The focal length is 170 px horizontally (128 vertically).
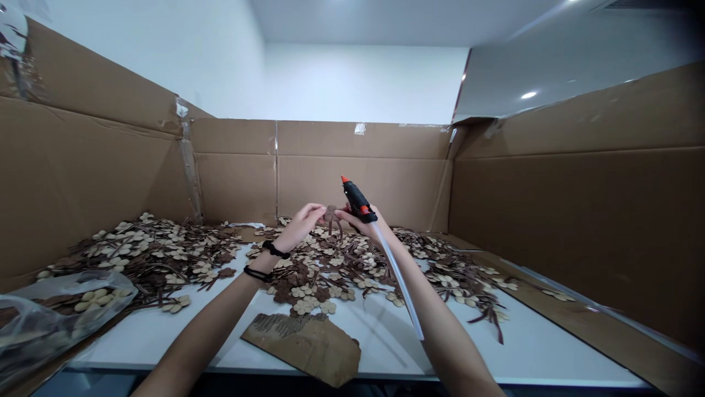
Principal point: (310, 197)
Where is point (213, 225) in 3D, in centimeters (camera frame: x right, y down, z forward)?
(-46.5, 17.7, 82.4)

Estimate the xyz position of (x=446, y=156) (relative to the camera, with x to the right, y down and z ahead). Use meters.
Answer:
(0.567, -0.225, 0.716)

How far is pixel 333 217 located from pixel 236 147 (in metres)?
0.618

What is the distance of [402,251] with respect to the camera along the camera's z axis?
0.906ft

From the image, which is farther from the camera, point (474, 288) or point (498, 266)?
point (498, 266)

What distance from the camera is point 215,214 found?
0.816 m

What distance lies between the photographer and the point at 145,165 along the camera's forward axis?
0.531m

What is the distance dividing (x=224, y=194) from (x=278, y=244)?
24.16 inches

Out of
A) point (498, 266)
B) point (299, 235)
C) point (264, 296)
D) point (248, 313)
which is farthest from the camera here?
point (498, 266)

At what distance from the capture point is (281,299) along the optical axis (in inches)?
14.67

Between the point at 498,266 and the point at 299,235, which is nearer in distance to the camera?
the point at 299,235

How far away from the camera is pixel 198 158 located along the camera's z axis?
0.733 meters

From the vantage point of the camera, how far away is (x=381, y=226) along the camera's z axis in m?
0.292

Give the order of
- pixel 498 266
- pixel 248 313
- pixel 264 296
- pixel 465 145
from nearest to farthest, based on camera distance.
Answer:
pixel 248 313 → pixel 264 296 → pixel 498 266 → pixel 465 145

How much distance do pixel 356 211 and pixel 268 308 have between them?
1.047ft

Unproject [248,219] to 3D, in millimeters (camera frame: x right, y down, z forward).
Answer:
(-297, 139, 823)

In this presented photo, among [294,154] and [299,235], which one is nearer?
[299,235]

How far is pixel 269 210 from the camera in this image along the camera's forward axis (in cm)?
80.6

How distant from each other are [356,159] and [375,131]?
15.7 centimetres

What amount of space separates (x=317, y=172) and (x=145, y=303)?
0.691 m

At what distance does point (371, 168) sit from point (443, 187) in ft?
1.137

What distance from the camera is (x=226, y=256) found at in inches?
20.84

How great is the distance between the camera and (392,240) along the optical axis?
0.281 metres
